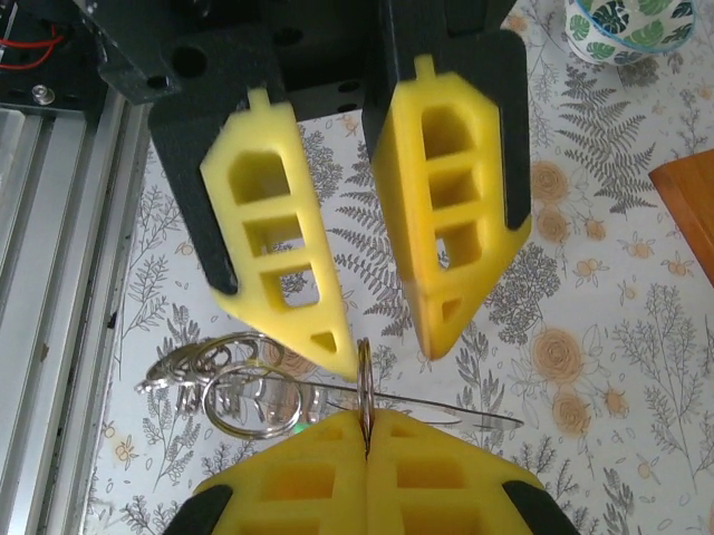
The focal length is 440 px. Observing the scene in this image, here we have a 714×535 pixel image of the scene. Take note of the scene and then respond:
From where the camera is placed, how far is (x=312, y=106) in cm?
12.5

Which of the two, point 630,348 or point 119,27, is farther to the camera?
point 630,348

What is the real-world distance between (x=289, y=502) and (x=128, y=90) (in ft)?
0.32

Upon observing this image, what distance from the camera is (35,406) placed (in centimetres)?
26.0

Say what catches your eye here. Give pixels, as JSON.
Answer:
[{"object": "grey-brown keyring", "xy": [363, 373]}]

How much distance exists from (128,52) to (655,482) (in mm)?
390

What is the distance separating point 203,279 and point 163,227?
0.157 feet

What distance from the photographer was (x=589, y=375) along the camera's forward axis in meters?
0.32

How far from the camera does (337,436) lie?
0.08 m

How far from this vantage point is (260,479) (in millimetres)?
65

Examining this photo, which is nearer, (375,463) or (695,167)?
(375,463)

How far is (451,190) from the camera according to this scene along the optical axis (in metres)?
0.10

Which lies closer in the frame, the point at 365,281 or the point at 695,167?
the point at 365,281

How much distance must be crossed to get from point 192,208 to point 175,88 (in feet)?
0.08

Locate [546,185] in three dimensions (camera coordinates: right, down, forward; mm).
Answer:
(158, -70, 370)

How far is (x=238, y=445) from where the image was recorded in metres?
0.27

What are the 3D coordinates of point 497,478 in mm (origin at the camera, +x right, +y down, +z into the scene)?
(20, 31, 63)

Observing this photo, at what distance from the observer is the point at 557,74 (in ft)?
1.35
